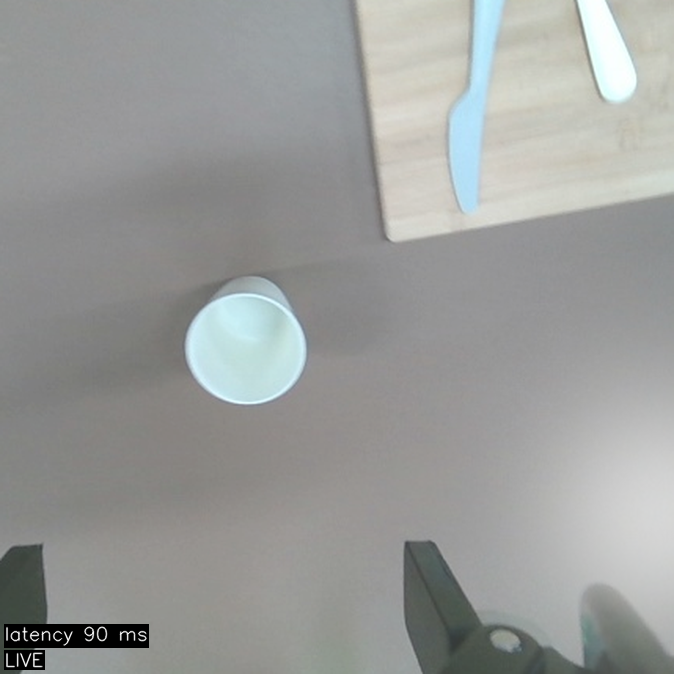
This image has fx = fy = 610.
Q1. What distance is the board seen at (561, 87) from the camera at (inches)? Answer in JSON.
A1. {"value_in": 15.7}

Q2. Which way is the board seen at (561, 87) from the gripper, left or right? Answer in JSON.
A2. {"value": "right"}

